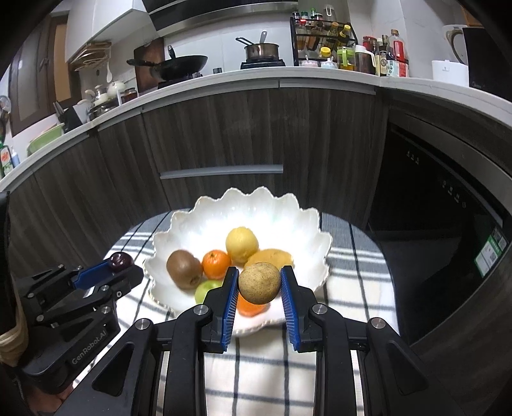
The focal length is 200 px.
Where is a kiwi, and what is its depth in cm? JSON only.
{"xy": [184, 269], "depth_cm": 26.3}
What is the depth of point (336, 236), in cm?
36.3
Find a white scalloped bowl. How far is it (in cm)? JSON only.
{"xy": [288, 218], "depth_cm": 35.6}
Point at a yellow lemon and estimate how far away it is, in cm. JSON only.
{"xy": [242, 245], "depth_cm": 29.6}
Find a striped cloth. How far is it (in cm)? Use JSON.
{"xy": [352, 275], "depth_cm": 29.0}
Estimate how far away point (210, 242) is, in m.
0.371
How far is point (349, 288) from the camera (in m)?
0.273
